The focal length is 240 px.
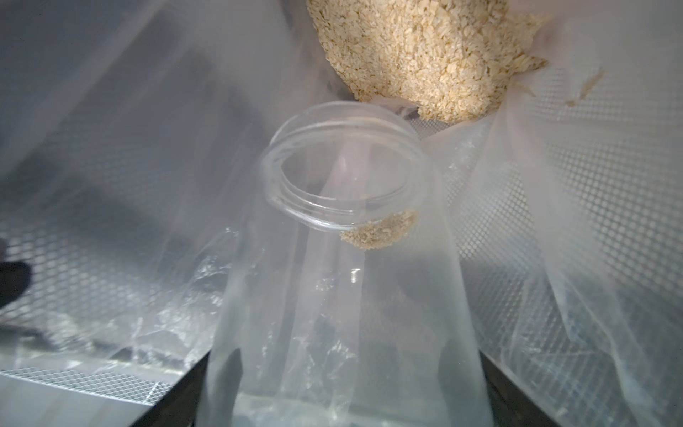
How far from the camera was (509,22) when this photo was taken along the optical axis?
15.3 cm

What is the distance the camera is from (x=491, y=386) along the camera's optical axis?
0.198 feet

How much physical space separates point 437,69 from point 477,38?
0.030 metres

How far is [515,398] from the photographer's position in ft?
0.211

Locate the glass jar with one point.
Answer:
(343,258)

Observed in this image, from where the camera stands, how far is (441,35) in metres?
0.169

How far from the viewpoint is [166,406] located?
0.066 m

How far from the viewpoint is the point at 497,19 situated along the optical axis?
153 millimetres

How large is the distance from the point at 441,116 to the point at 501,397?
0.200 m

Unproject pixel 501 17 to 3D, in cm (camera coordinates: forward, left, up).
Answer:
(15.2, -10.2, 11.6)

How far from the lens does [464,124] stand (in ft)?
0.675

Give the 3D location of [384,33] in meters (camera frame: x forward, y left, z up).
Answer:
(0.184, -0.033, 0.130)

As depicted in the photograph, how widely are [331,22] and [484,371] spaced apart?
23.2 cm

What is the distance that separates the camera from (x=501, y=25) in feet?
0.509
